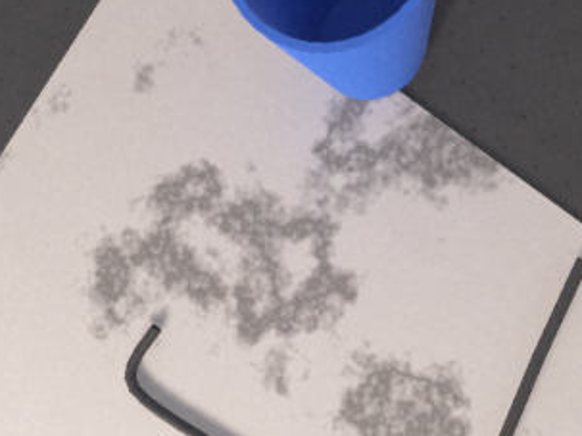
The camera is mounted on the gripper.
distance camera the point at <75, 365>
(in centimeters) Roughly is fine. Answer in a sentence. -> Looking through the camera, the point at <75, 365> is about 32 cm away.
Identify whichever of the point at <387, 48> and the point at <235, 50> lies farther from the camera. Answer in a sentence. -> Measured from the camera, the farther of the point at <387, 48> and the point at <235, 50> is the point at <235, 50>.
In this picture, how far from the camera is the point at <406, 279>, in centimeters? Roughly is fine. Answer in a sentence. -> Relative to the camera, the point at <406, 279> sits at a depth of 29 cm.
